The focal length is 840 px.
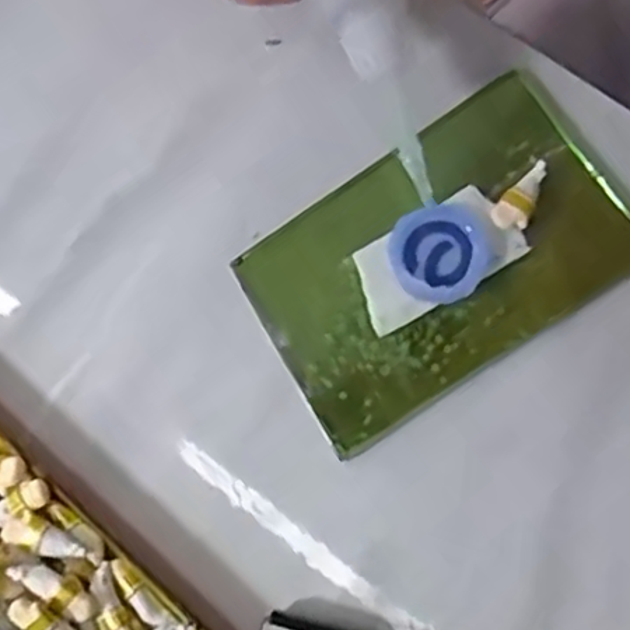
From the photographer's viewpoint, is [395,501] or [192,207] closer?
[395,501]

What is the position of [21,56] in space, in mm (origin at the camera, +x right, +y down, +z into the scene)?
(-89, -79, 265)

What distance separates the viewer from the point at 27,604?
206 millimetres

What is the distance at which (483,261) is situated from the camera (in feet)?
0.74

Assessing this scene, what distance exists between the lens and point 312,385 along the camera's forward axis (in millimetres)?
231

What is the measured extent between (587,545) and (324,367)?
0.09 metres

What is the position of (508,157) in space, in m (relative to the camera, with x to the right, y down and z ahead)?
(0.055, -0.045, 0.235)

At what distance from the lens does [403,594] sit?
217mm

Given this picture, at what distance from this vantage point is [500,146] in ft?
0.78

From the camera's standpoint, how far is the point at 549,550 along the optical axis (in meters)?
0.22

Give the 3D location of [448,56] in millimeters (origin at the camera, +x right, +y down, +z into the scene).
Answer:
(40, -77, 247)

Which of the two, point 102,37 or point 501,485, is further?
point 102,37

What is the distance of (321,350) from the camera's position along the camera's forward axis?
0.761 feet

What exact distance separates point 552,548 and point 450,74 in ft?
0.45

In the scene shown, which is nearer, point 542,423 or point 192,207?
point 542,423

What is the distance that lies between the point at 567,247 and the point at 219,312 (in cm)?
10.0

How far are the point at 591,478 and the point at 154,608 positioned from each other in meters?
0.12

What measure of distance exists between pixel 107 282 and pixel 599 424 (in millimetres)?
145

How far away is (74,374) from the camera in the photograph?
9.55 inches

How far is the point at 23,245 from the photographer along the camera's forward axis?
0.25 meters

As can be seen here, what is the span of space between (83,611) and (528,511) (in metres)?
0.12
